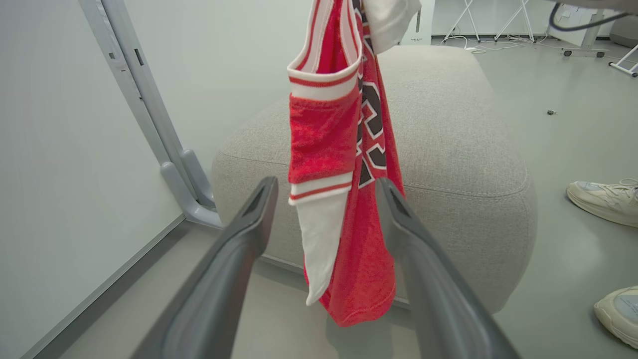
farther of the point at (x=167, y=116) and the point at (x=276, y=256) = the point at (x=167, y=116)
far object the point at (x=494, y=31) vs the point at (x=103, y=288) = the point at (x=494, y=31)
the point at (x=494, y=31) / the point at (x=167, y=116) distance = 392.8cm
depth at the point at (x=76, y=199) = 45.6cm
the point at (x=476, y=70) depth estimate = 67.4cm
